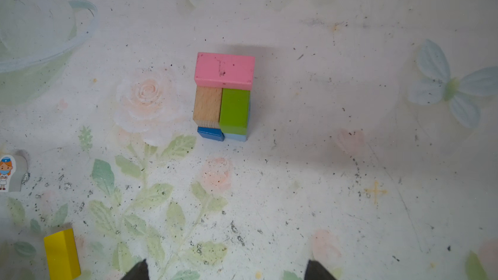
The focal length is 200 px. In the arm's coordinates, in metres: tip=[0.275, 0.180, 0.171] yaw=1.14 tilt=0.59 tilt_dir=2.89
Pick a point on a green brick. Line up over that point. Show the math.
Green brick: at (235, 101)
Going straight down, the gripper lands at: (240, 216)
Gap right in the picture ≈ -0.001 m
Gap up in the picture ≈ 0.121 m
Picture right, in the arm's axes = (cos(yaw), sin(yaw)) = (cos(1.14), sin(1.14)) = (0.418, 0.909)
Picture up, in the arm's axes = (-sin(yaw), cos(yaw)) = (-0.909, 0.418)
Move = gap right × picture right + gap up × picture up = -0.001 × (0.418, 0.909) + 0.121 × (-0.909, 0.418) = (-0.110, 0.050) m
Target = tip + move = (0.275, 0.180) + (-0.110, 0.050) = (0.165, 0.230) m
Distance to move = √((-0.110)² + 0.050²) = 0.121 m
Already lined up (within 0.02 m)? 0.121 ≥ 0.02, so no
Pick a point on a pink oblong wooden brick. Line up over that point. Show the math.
Pink oblong wooden brick: at (221, 71)
Going straight down, the gripper lands at: (240, 216)
Gap right in the picture ≈ -0.013 m
Gap up in the picture ≈ 0.145 m
Picture right, in the arm's axes = (cos(yaw), sin(yaw)) = (cos(1.14), sin(1.14)) = (0.418, 0.909)
Picture up, in the arm's axes = (-sin(yaw), cos(yaw)) = (-0.909, 0.418)
Move = gap right × picture right + gap up × picture up = -0.013 × (0.418, 0.909) + 0.145 × (-0.909, 0.418) = (-0.137, 0.049) m
Target = tip + move = (0.275, 0.180) + (-0.137, 0.049) = (0.138, 0.229) m
Distance to move = √((-0.137)² + 0.049²) = 0.145 m
Already lined up (within 0.02 m)? 0.145 ≥ 0.02, so no
